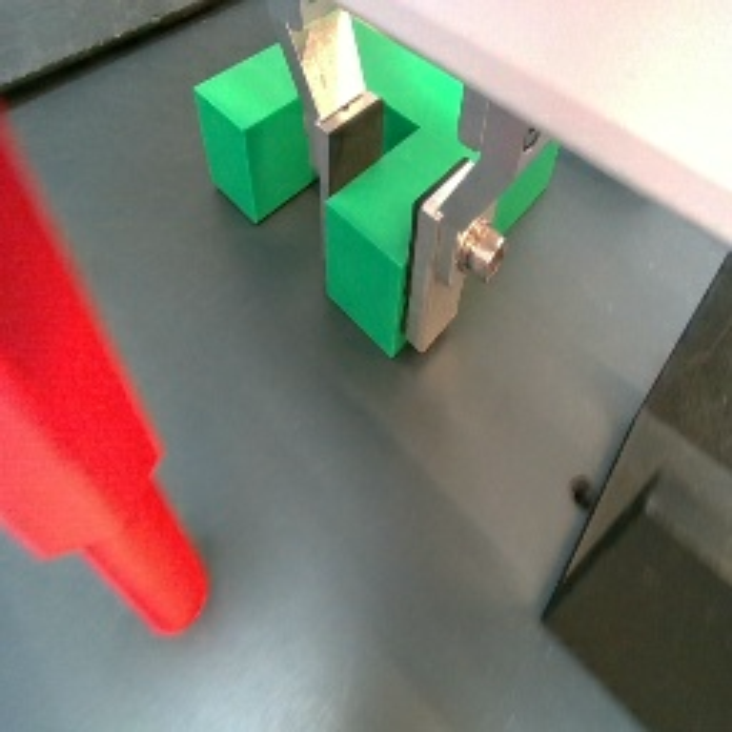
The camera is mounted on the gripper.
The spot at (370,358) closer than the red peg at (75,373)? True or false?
false

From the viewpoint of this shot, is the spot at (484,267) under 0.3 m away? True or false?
true

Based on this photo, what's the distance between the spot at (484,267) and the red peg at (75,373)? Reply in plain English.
A string stretched from the spot at (484,267) to the red peg at (75,373) would measure 9.7 cm.

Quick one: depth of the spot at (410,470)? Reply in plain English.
From the lens, the spot at (410,470) is about 12.5 cm away.

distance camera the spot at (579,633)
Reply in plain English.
The spot at (579,633) sits 9.6 cm from the camera.

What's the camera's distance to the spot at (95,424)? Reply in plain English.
The camera sees the spot at (95,424) at a depth of 5.9 cm.

